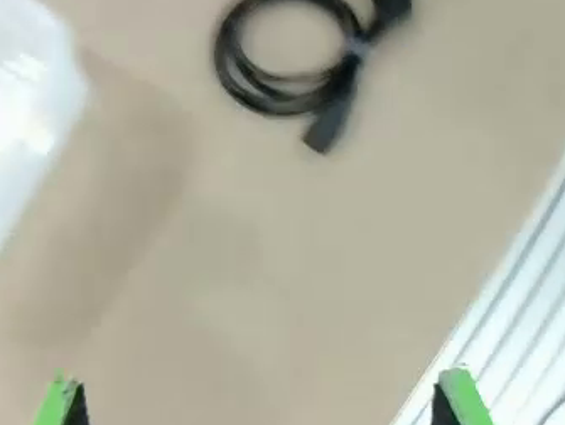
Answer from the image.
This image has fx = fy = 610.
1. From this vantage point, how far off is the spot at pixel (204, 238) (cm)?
Close to 48.5 centimeters.
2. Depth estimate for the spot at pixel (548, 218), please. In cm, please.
Maybe 60.9 centimeters.
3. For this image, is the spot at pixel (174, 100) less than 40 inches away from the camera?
yes
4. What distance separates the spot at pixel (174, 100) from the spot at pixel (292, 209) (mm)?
137 millimeters or so.
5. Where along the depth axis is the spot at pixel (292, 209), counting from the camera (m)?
Its depth is about 0.484 meters.
